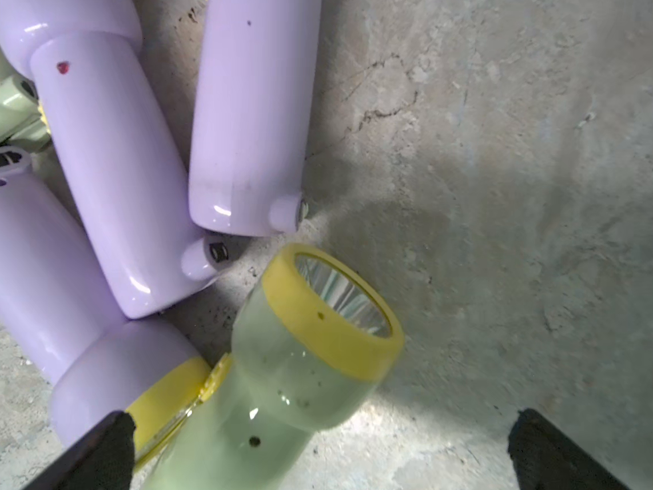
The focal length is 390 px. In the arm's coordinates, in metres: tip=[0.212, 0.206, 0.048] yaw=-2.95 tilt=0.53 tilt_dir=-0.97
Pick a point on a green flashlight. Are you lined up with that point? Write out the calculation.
Green flashlight: at (317, 335)
Going straight down, the gripper lands at: (318, 428)
Offset right in the picture: about 0.000 m
Offset up in the picture: about 0.022 m
Picture right, in the arm's axes = (cos(yaw), sin(yaw)) = (cos(-2.95), sin(-2.95)) = (-0.982, -0.190)
Picture up, in the arm's axes = (-sin(yaw), cos(yaw)) = (0.190, -0.982)
Move = offset right * picture right + offset up * picture up = 0.000 * (-0.982, -0.190) + 0.022 * (0.190, -0.982) = (0.004, -0.022) m
Target = tip + move = (0.212, 0.206) + (0.004, -0.022) = (0.216, 0.184) m
Length of the move = sqrt(0.004^2 + (-0.022)^2) = 0.022 m
Lined up (within 0.02 m)? 0.022 >= 0.02, so no
